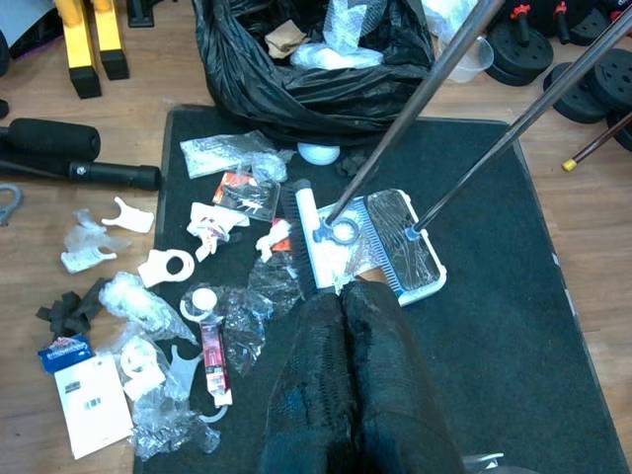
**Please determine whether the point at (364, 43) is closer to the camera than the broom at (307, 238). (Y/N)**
N

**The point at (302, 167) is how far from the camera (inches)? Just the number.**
34.7

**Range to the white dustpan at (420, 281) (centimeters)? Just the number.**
74.1

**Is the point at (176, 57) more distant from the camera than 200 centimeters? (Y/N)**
N

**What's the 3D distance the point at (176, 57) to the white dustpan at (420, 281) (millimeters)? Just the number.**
775

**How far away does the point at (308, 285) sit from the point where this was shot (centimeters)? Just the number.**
76.0

